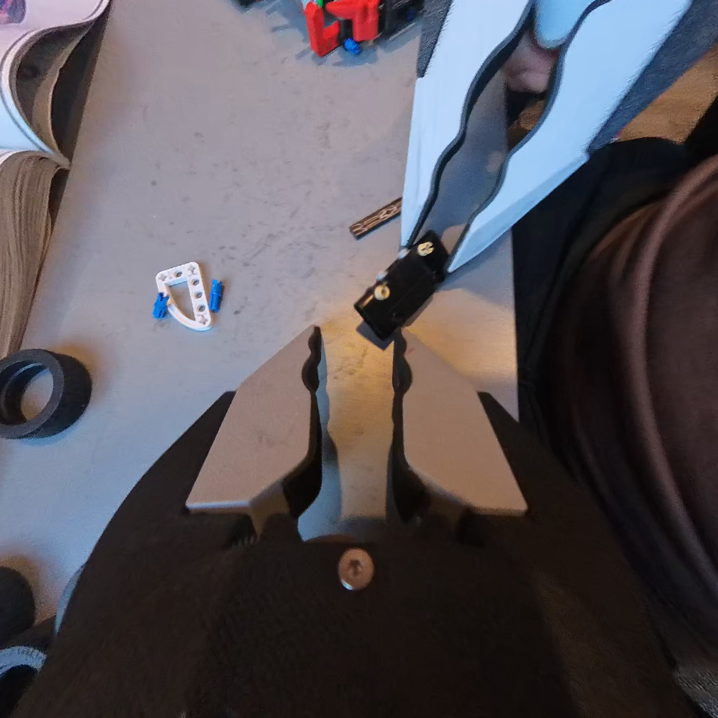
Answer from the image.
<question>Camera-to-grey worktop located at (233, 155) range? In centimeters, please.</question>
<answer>18.6 centimeters</answer>
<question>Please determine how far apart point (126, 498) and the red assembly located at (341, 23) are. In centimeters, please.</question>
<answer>27.3 centimeters</answer>
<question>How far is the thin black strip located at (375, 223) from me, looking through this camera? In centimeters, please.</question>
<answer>16.8 centimeters</answer>
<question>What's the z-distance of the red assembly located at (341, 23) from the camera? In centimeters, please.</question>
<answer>18.8 centimeters</answer>
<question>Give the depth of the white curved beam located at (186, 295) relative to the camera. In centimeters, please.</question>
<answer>16.5 centimeters</answer>
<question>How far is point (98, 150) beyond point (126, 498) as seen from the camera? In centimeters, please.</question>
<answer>12.6 centimeters</answer>
